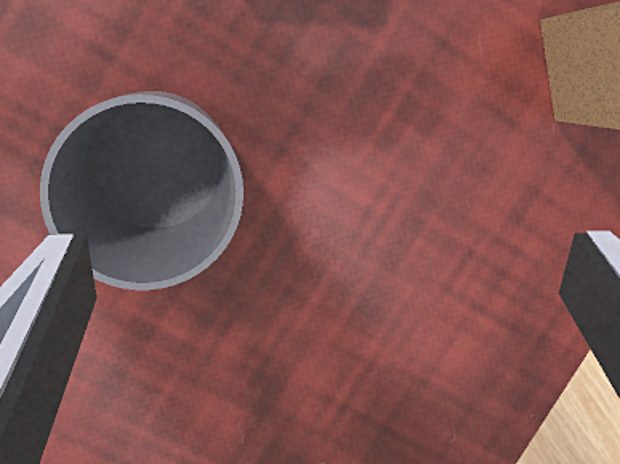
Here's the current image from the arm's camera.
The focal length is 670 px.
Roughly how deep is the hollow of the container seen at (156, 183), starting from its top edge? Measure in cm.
5.1
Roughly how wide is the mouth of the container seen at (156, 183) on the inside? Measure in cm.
4.1
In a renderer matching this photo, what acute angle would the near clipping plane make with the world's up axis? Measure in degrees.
73
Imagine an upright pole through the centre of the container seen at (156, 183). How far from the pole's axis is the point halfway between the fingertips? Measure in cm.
3.4
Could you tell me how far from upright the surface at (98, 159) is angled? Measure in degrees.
90
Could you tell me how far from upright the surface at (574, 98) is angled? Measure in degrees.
0
